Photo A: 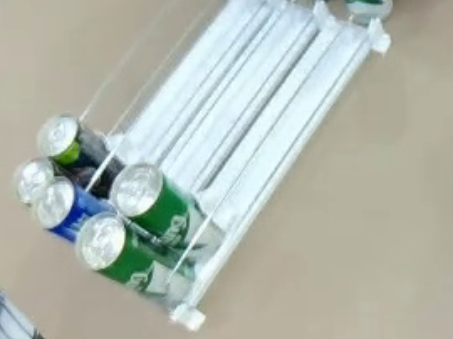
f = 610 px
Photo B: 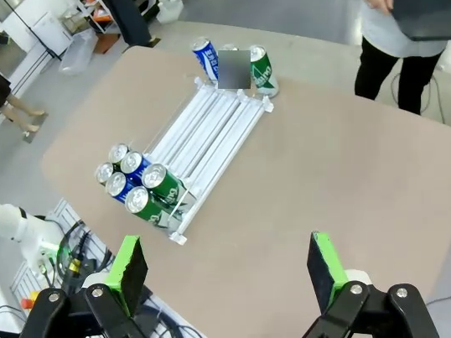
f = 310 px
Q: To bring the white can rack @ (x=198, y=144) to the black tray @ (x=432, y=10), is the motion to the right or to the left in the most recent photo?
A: right
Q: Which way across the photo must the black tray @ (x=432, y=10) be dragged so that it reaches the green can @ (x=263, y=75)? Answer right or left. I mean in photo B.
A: left
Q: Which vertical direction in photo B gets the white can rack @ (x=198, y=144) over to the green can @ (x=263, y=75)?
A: up
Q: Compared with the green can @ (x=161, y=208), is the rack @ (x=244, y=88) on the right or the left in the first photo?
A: right
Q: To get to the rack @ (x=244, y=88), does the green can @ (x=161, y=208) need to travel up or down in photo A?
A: up
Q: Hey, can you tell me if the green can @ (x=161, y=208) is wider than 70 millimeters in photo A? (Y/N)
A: N
